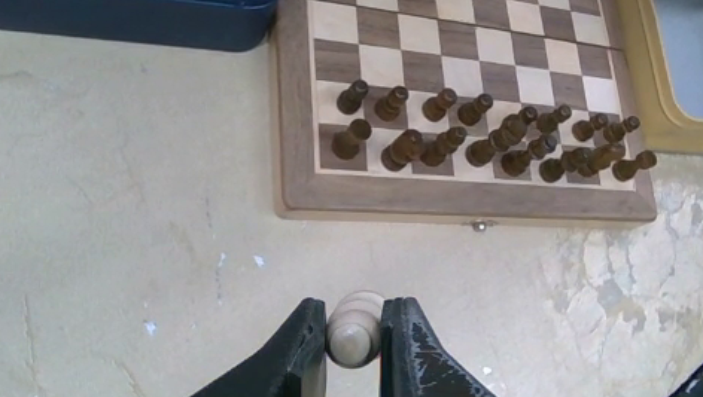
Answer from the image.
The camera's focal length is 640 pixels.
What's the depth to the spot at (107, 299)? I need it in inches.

I'd say 14.0 inches.

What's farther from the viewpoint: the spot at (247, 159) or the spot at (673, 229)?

Looks like the spot at (673, 229).

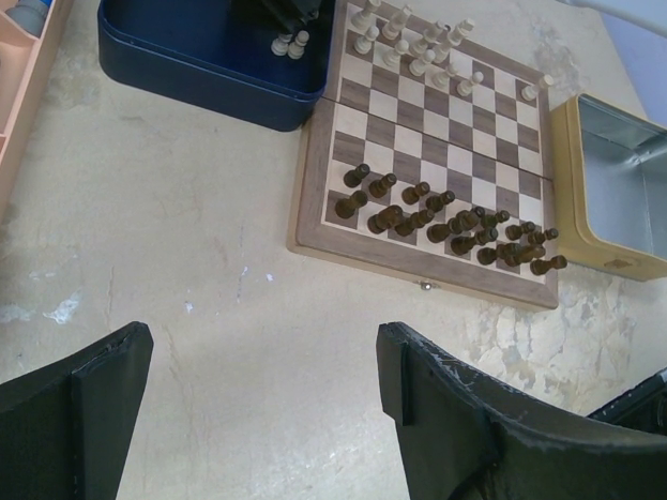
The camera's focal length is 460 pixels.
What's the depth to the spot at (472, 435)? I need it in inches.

I'd say 3.2 inches.

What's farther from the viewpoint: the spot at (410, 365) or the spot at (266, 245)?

Looks like the spot at (266, 245).

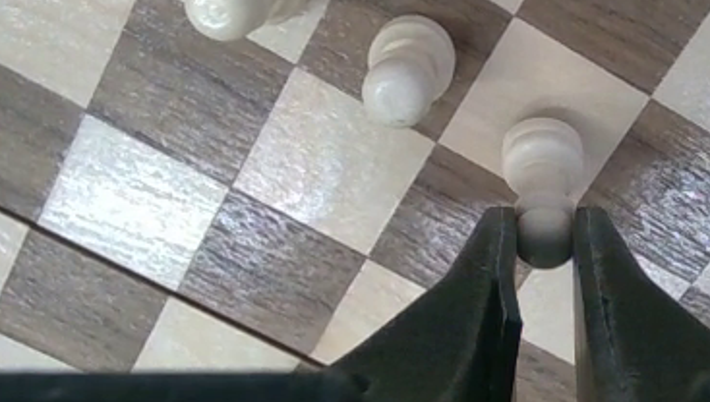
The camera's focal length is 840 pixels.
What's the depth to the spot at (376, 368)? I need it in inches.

I'd say 3.2 inches.

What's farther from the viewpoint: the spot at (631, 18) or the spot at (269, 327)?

Looks like the spot at (269, 327).

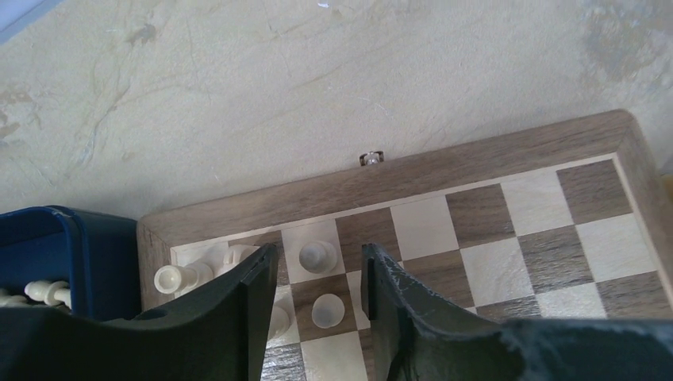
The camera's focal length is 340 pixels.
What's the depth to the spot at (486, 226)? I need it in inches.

I'd say 7.1 inches.

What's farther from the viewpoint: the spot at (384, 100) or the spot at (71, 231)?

Looks like the spot at (384, 100).

